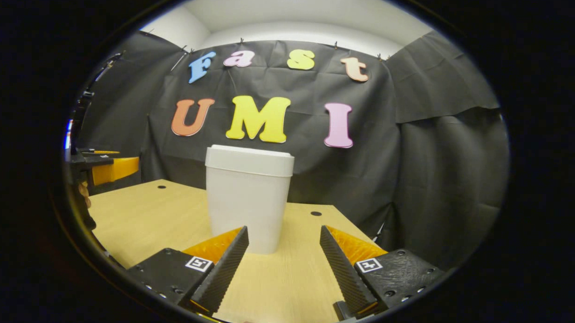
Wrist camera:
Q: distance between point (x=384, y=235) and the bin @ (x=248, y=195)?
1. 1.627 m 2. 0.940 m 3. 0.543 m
2. 0.940 m
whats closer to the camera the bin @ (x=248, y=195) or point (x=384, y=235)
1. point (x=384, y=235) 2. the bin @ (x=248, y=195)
2. the bin @ (x=248, y=195)
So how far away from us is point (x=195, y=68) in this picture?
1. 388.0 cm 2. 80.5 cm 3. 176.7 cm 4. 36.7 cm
2. 80.5 cm
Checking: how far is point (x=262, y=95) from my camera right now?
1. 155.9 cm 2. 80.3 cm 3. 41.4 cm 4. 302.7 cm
2. 80.3 cm
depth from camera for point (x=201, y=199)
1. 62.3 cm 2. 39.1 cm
1. 62.3 cm
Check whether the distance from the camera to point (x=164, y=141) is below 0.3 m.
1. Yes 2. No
2. No
